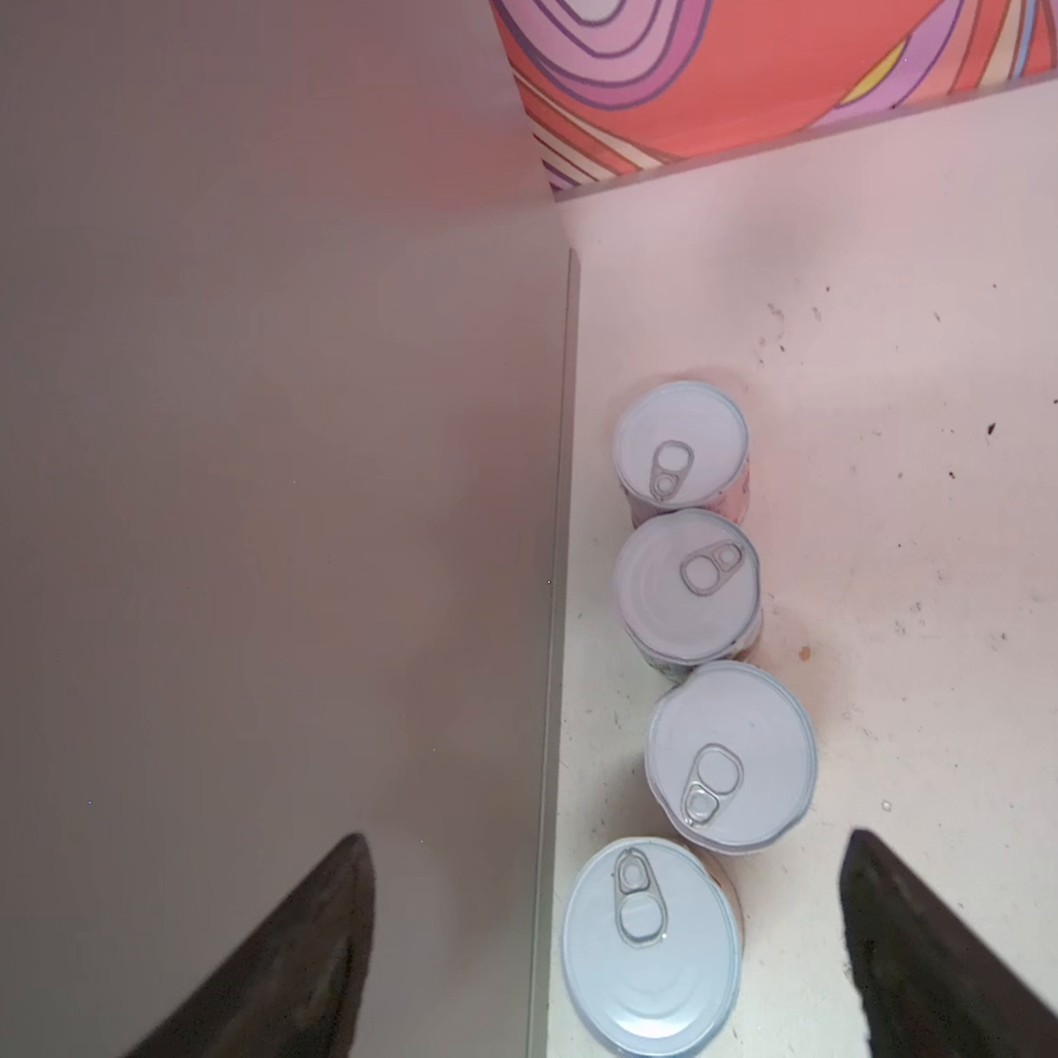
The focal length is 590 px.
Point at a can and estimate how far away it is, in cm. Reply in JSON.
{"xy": [681, 438], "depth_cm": 32.8}
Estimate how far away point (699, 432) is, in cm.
32.7
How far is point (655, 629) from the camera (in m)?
0.29
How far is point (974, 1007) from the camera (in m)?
0.06
